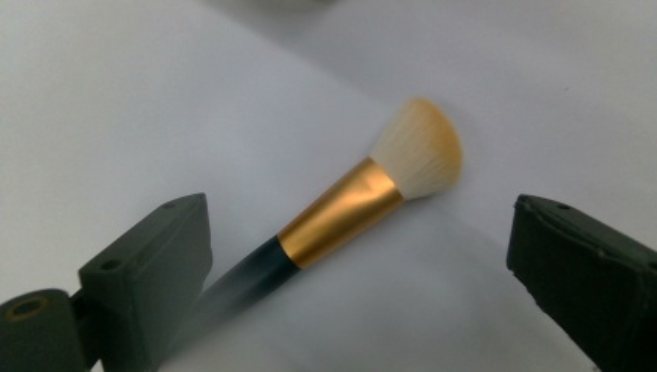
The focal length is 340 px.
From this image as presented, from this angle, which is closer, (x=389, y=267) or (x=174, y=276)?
(x=174, y=276)

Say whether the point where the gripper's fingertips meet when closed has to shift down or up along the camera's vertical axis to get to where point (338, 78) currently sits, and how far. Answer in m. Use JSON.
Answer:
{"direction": "up", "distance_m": 0.053}

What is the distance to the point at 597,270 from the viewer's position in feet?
0.209

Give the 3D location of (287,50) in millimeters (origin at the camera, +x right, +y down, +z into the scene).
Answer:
(-18, -61, 153)

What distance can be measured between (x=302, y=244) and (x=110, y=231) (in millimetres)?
93

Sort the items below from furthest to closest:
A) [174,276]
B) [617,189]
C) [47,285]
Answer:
[47,285] → [617,189] → [174,276]

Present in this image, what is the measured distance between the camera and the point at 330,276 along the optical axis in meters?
0.132

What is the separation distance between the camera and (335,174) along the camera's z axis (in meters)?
0.139

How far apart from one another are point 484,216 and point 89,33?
0.209m

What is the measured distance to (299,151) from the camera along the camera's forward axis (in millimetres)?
143

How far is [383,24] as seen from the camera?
147mm

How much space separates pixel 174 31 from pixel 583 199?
0.629 feet

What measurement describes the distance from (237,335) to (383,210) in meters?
0.077

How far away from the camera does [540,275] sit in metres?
0.081

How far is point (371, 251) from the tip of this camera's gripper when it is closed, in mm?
28

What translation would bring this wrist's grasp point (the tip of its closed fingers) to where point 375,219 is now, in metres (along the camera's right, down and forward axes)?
(0.009, 0.006, 0.011)

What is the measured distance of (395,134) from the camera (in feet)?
0.406

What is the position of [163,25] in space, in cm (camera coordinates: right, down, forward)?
(-8.2, -7.9, 16.6)

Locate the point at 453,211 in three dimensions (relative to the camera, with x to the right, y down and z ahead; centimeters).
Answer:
(4.8, 1.0, 12.9)

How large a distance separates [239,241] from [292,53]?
0.086 meters

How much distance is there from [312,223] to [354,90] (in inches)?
2.41

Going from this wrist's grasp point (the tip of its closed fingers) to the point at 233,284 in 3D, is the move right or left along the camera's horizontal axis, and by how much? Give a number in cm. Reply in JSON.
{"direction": "left", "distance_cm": 4.4}

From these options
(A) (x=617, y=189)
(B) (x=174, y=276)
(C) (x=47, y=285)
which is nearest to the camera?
(B) (x=174, y=276)

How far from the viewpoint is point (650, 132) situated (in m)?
0.122

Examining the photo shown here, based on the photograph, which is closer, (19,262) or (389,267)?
(389,267)

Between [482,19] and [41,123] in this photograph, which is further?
[41,123]

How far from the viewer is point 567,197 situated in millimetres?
123
